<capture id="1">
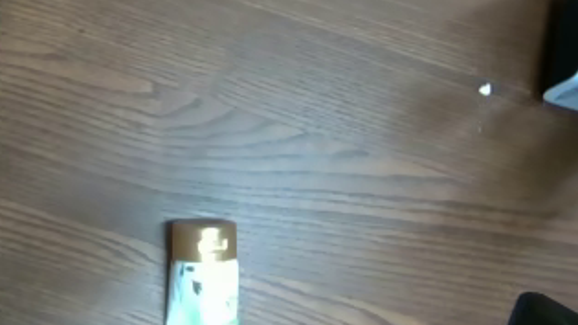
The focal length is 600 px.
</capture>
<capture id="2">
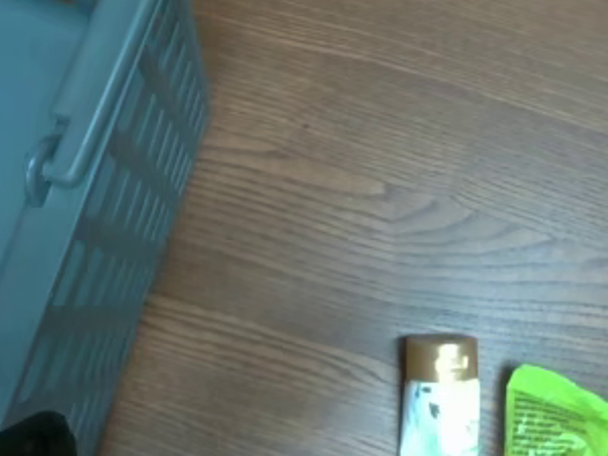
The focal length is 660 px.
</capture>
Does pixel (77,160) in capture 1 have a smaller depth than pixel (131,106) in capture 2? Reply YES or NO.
NO
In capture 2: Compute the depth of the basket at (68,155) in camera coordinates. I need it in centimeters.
Approx. 22.8 cm
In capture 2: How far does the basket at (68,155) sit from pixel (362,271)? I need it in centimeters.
Approx. 27.5 cm
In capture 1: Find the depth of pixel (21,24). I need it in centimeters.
Approx. 43.7 cm
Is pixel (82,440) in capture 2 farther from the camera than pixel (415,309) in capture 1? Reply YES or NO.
NO
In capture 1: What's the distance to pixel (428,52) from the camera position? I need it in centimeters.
Approx. 54.2 cm
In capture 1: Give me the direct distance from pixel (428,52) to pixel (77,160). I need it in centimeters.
Approx. 31.3 cm
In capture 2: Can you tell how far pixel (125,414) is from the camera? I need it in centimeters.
Approx. 46.4 cm
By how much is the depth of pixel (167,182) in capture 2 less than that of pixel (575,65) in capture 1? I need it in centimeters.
11.2 cm
